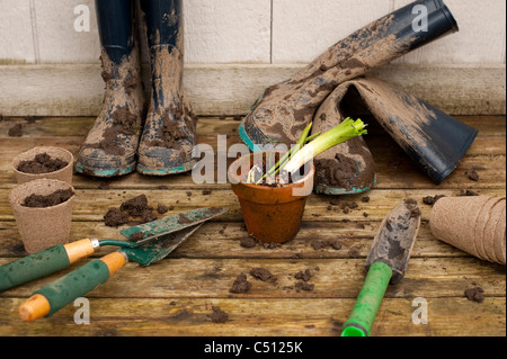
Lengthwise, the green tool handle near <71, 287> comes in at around 0.133m.
